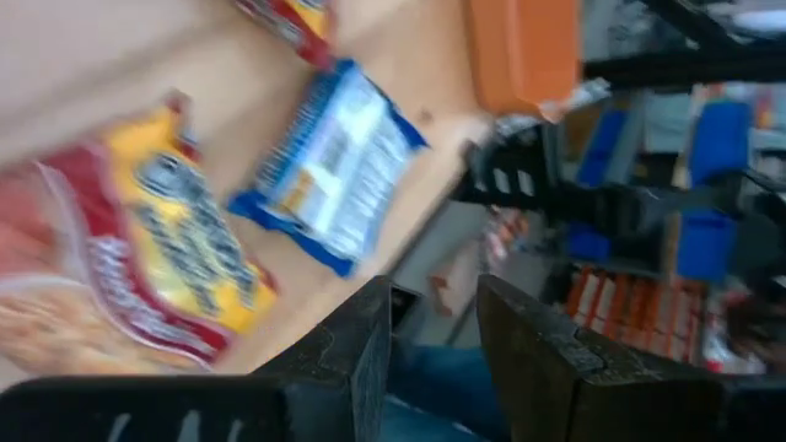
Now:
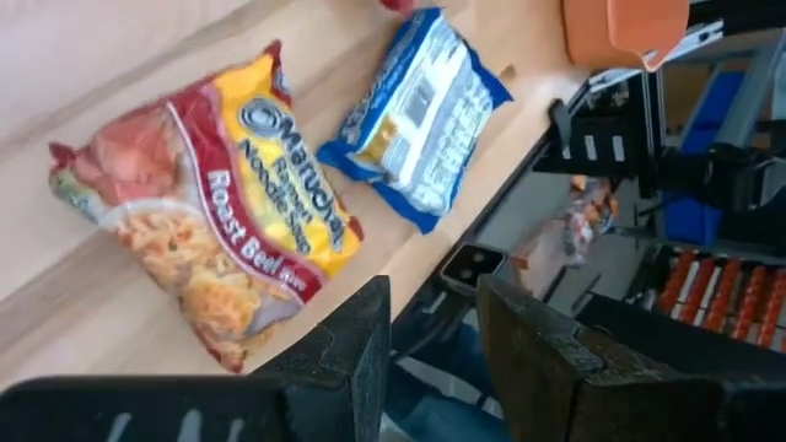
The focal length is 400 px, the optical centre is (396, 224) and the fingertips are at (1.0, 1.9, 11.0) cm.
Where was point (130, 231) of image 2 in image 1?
out of view
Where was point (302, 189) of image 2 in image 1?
[207, 247]
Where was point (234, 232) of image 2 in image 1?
[124, 302]
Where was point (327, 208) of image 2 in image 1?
[235, 264]
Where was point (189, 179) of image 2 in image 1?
[69, 249]
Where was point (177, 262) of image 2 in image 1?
[50, 344]
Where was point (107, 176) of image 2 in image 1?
out of view
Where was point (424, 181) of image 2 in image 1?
[340, 228]
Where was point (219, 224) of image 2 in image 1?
[105, 295]
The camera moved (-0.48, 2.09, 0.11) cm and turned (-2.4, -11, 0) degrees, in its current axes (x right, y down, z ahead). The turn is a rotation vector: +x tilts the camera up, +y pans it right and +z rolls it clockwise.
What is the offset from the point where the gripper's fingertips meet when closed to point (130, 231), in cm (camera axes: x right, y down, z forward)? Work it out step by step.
In image 1: out of view, so can't triangulate
Depth ≈ 15.3 cm
Right of the camera = (x − centre x) × depth ÷ focal length = (130 − 396) × 15.3 ÷ 400 = -10.2 cm
Down from the camera = (y − centre y) × depth ÷ focal length = (231 − 224) × 15.3 ÷ 400 = 0.3 cm
From the fingertips = (right, down, depth) − fingertips = (-10.2, 0.3, 15.3) − (1.0, 1.9, 11.0) = (-11.2, -1.6, 4.3) cm
Would closing now pinch that exact spot? no
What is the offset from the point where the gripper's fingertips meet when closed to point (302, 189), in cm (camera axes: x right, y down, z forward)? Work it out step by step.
In image 1: (207, 247)
Lens distortion: small
Corrected for the turn = (207, 247) rotated by (2.4, 11, 0) degrees = (294, 229)
Shift in y = 229 − 189 = 40 px
Pixels from centre = 229 − 224 = 5 px
Depth = (focal length × move down − pixels from centre × move ahead) ÷ shift = (400 × 2.09 − 5 × 0.11) ÷ 40 = (836 − 0.55) ÷ 40 = 835.45 ÷ 40 = 20.9 cm
Right of the camera = (x − centre x) × depth ÷ focal length = (302 − 396) × 20.9 ÷ 400 = -4.9 cm
Down from the camera = (y − centre y) × depth ÷ focal length = (189 − 224) × 20.9 ÷ 400 = -1.8 cm
From the fingertips = (right, down, depth) − fingertips = (-4.9, -1.8, 20.9) − (1.0, 1.9, 11.0) = (-5.9, -3.7, 9.9) cm
Would closing now pinch that exact spot? no
